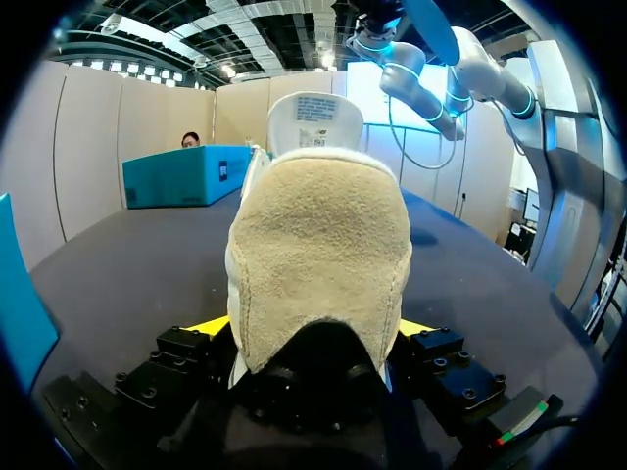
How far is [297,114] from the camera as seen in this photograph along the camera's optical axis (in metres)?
0.133

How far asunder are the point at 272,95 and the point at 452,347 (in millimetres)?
2719

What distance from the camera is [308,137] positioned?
140 mm

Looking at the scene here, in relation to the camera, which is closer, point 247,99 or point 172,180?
point 172,180

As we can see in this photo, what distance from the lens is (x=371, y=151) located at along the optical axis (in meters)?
2.029

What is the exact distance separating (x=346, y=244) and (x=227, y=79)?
618.8 cm

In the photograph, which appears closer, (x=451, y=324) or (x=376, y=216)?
(x=376, y=216)

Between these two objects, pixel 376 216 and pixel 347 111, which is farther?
pixel 347 111

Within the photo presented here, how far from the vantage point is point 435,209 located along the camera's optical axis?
533mm

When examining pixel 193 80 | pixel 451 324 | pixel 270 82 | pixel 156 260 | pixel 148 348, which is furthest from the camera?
pixel 193 80

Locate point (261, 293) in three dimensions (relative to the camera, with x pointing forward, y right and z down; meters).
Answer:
(0.061, -0.015, 0.016)

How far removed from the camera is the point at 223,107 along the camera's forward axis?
218.5 centimetres

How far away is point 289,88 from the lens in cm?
196.0

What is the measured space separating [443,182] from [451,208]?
0.335 meters

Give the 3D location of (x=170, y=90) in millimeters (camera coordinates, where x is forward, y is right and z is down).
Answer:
(1550, -1686, -1797)

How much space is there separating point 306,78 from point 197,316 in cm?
258.4

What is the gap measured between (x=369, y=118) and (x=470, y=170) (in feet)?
4.732

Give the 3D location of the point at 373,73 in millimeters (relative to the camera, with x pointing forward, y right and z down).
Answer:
(1312, 542, -1449)

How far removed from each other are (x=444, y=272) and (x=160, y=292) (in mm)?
320

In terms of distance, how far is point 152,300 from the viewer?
147 millimetres

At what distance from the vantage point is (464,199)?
196.4 centimetres

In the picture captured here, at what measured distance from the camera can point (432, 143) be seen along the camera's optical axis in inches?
71.49

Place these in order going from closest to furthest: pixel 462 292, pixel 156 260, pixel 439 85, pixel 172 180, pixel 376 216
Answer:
pixel 376 216 < pixel 462 292 < pixel 156 260 < pixel 172 180 < pixel 439 85
